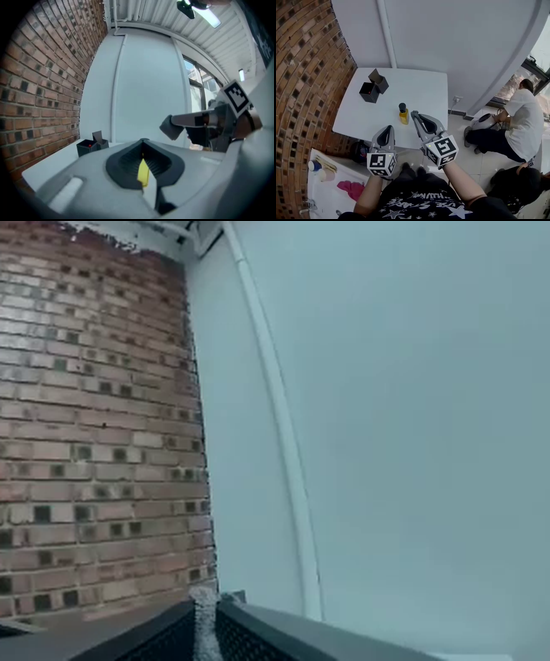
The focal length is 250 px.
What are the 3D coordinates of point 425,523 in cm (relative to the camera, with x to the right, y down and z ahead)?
(29.3, 14.5, 45.1)

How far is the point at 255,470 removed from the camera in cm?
74.8

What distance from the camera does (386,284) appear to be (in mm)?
548

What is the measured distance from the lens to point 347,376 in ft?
1.97

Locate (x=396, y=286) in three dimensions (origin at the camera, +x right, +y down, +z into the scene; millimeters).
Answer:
(285, -350, 533)

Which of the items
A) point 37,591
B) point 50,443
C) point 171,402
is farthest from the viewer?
point 171,402

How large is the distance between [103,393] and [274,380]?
1.765 feet

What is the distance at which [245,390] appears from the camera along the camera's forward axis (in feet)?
2.67

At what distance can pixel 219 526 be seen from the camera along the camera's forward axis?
0.82 metres

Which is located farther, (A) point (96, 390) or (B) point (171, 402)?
(B) point (171, 402)

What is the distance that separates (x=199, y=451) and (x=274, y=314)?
0.54 metres

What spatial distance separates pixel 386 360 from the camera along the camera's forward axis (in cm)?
54.3

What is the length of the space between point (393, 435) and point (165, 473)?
2.197 ft

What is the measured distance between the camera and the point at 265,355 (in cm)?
75.0

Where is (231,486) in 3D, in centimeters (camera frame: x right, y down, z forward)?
(-14.3, 15.0, 81.3)

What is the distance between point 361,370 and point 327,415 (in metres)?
0.13

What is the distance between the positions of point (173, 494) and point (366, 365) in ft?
2.21

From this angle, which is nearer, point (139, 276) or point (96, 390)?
point (96, 390)

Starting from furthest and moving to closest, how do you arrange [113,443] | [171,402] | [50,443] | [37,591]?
[171,402], [113,443], [50,443], [37,591]

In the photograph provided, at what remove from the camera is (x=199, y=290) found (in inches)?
42.80

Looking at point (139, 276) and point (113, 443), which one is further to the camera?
point (139, 276)

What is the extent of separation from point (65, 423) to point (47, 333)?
33.8 cm

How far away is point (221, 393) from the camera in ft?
2.96
